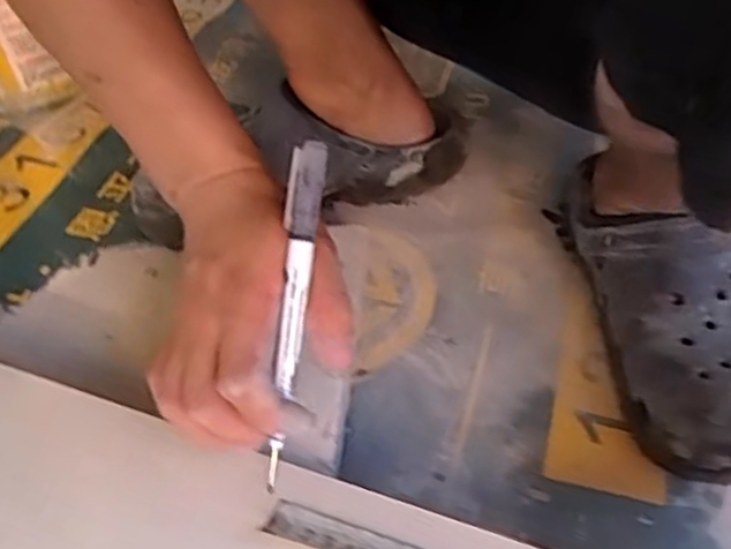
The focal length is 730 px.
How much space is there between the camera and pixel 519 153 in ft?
1.991

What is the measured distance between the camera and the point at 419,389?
462mm

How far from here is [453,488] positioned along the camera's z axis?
0.409 metres

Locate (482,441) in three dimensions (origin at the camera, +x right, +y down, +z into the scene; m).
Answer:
(0.069, 0.098, 0.431)

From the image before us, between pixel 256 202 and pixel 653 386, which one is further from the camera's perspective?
pixel 653 386

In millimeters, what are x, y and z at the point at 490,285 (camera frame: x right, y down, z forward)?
(89, 8, 520)

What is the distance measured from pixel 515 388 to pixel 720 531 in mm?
133

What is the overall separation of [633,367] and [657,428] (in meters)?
0.037

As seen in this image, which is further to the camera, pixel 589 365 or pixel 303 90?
pixel 303 90

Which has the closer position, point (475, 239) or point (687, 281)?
point (687, 281)

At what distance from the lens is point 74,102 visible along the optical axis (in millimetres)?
719

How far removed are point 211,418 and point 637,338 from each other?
0.819ft

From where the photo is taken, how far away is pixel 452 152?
578 millimetres

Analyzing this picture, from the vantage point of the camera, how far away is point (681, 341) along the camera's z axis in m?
0.415

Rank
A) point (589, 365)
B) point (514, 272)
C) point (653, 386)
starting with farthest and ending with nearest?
point (514, 272), point (589, 365), point (653, 386)

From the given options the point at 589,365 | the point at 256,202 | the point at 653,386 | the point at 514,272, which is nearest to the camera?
the point at 256,202

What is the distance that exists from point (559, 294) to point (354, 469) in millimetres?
190

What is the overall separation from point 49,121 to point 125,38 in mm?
385

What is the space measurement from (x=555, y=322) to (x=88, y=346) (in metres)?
0.311

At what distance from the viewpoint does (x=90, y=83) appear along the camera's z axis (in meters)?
0.371

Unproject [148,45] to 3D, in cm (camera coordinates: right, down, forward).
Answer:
(-10.7, -11.2, 36.0)

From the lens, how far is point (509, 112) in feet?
2.160

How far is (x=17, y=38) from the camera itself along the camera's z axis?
671 mm
